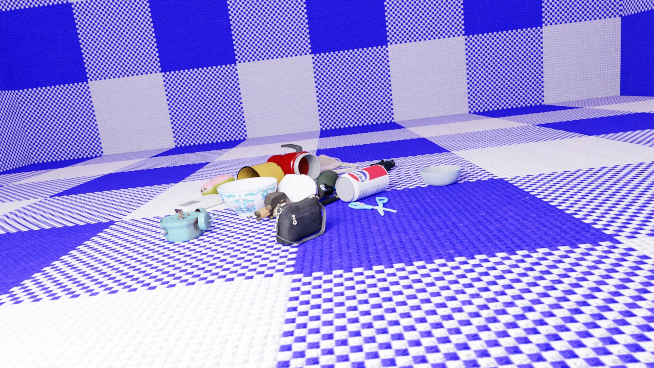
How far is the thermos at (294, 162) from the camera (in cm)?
131.3
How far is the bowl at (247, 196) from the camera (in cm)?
113.4
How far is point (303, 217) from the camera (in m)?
0.87
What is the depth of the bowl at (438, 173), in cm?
121.1
